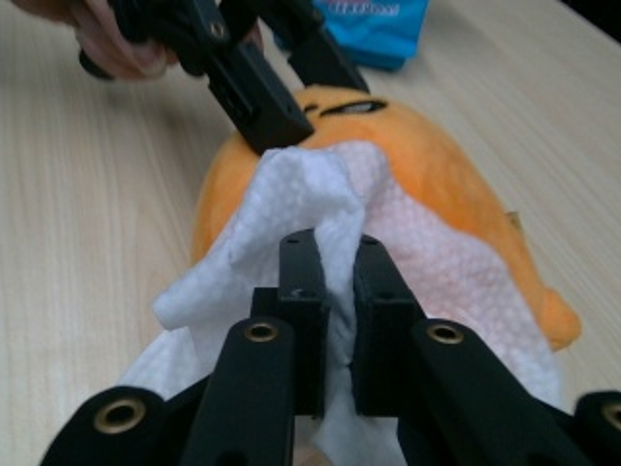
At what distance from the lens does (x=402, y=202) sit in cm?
11.0

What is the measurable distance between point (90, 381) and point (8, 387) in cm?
2.9

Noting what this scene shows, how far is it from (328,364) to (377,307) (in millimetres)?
18

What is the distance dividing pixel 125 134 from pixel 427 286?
0.705ft

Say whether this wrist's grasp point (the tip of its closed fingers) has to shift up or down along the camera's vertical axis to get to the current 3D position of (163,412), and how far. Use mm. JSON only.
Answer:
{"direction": "down", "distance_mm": 17}

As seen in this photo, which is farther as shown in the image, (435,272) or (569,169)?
(569,169)

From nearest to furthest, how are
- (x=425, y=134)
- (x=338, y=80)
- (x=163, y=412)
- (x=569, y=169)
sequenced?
(x=163, y=412)
(x=425, y=134)
(x=338, y=80)
(x=569, y=169)

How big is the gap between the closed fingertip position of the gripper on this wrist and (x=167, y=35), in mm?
90

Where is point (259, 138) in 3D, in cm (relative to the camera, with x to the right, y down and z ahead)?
(-1.8, -3.3, 14.8)

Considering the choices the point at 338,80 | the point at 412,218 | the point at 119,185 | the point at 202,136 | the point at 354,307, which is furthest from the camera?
the point at 202,136

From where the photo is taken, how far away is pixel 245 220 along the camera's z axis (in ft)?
0.309

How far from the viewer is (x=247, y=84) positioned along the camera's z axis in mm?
143

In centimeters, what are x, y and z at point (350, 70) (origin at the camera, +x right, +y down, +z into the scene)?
(1.7, -7.1, 18.6)

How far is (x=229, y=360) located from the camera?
0.061 metres

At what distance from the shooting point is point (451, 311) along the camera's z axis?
10.0 centimetres

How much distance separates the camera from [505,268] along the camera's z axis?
0.346 ft

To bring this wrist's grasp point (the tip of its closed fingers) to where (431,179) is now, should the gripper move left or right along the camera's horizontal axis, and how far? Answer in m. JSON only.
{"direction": "right", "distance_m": 0.031}

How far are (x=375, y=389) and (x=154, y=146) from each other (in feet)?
0.706

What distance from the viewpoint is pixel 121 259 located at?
0.198 meters

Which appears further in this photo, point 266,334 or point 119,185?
point 119,185

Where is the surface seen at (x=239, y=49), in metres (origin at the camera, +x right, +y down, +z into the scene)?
(-0.024, -0.061, 0.139)

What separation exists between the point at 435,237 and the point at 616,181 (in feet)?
0.975

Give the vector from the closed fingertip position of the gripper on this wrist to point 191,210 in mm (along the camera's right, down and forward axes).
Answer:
(-66, -19, 112)

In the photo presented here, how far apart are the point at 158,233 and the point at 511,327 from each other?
0.168 metres

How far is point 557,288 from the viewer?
24.7cm

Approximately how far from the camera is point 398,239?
0.333 feet
